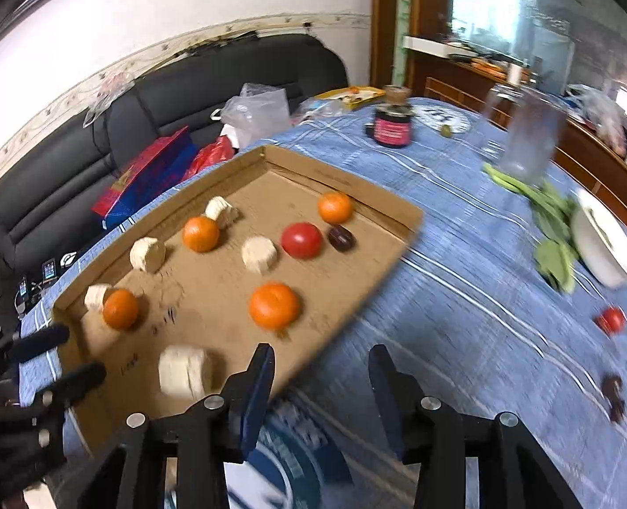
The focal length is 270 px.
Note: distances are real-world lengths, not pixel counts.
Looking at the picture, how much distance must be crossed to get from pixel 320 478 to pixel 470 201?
1.023 feet

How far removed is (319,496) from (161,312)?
18.3 cm

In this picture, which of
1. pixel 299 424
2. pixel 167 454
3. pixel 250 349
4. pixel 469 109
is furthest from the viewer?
pixel 469 109

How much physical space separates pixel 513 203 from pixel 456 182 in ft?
0.28

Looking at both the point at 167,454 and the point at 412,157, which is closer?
the point at 167,454

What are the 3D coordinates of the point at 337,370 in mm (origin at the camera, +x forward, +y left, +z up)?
(168, -16, -77)

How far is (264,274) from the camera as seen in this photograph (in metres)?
0.22

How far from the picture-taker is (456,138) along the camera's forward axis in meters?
0.39

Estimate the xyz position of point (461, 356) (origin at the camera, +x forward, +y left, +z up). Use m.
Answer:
(0.166, -0.108, -0.072)

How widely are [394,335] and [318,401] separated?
7.1cm

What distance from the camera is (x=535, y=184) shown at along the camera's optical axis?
28.3 cm

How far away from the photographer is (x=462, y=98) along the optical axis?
78.4 cm

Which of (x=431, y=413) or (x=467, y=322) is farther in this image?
(x=467, y=322)

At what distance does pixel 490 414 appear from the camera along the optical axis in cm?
13.4

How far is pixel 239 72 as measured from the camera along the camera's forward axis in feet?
2.87

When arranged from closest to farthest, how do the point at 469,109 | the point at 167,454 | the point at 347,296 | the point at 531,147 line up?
the point at 167,454 → the point at 347,296 → the point at 531,147 → the point at 469,109

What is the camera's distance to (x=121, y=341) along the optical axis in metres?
0.18

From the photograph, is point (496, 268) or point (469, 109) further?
point (469, 109)

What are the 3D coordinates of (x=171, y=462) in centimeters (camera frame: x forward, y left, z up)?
(12.2, 9.8, -13.6)

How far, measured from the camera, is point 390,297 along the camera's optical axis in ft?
0.67

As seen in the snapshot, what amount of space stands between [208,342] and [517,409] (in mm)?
238

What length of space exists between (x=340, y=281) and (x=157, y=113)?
1.00 meters

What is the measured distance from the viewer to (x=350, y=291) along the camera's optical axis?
20.6 cm
